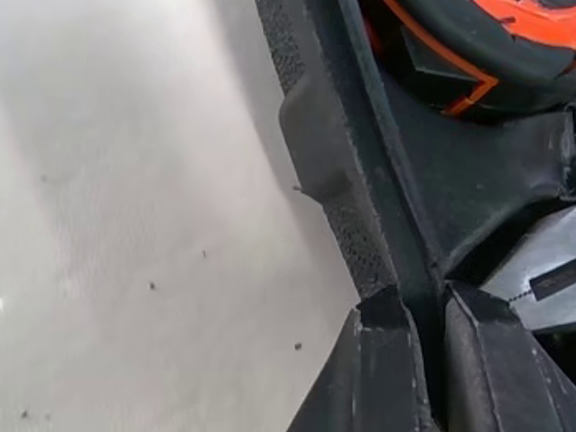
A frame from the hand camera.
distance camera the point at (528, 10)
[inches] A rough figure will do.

4

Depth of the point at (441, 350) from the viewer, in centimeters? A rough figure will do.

9

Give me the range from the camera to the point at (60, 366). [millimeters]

110

